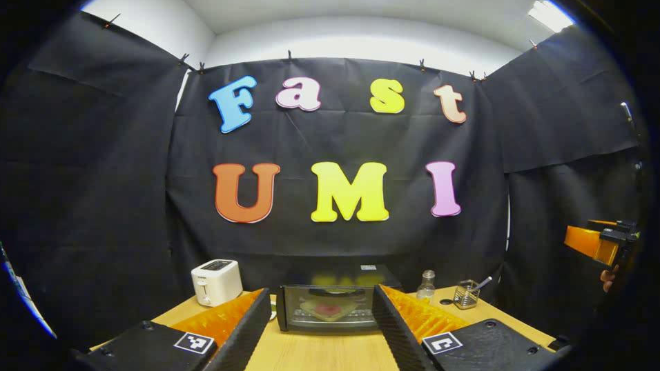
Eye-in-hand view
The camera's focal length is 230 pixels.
the spot at pixel [197, 207] / the oven at [331, 302] distance ... 0.80 metres.
deeper object, the spot at pixel [221, 54] vs the oven at [331, 302] ... The spot at pixel [221, 54].
deeper of the spot at pixel [293, 109] and the bottle at [425, 284] ... The spot at pixel [293, 109].
the white toaster at [217, 282] camera distance ... 0.61 metres.
the spot at pixel [293, 109] distance from the spot at pixel [294, 45] ... 0.60 metres.
range to the spot at pixel [211, 113] ... 1.02 metres.
the spot at pixel [197, 207] camera distance ... 0.93 metres.
distance camera to the spot at pixel [449, 127] ... 1.07 metres.
